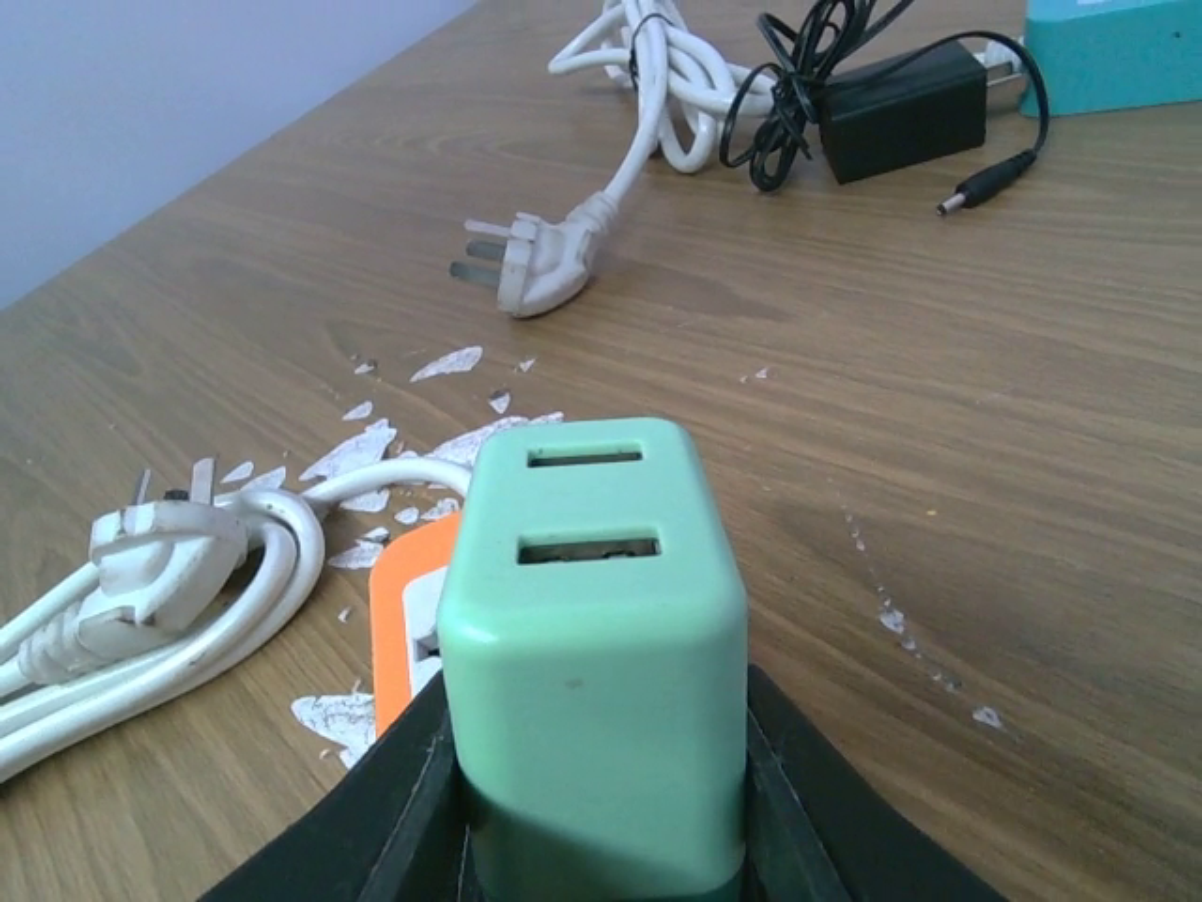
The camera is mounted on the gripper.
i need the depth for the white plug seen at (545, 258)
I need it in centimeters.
24.6 centimeters.
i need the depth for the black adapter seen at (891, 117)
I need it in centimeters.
23.9 centimeters.
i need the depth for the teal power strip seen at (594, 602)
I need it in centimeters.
6.0 centimeters.
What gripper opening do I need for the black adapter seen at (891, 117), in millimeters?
36 millimeters.
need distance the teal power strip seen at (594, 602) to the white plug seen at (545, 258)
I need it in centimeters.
20.2 centimeters.
